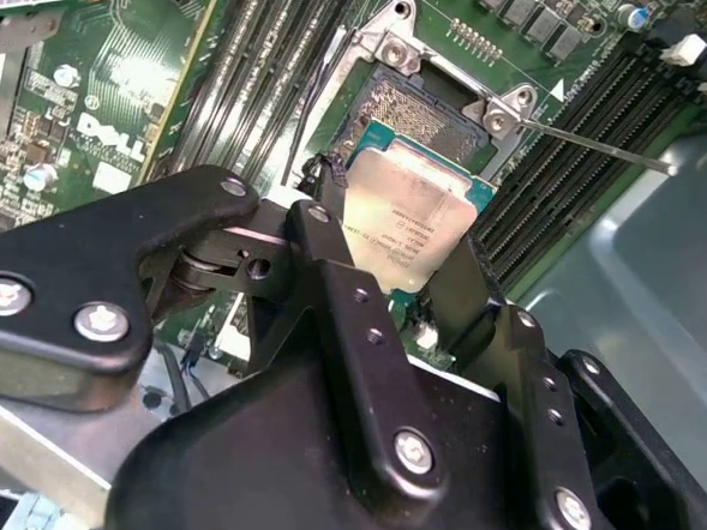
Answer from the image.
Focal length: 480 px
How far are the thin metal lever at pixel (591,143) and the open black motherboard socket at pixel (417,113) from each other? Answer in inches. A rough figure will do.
roughly 3in
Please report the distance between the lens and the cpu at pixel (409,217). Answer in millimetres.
roughly 151mm
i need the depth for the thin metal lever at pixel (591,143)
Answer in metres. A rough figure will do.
roughly 0.18m
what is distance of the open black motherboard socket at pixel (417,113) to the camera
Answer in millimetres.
roughly 177mm
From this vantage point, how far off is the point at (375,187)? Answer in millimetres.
roughly 146mm
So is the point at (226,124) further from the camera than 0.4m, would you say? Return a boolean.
false
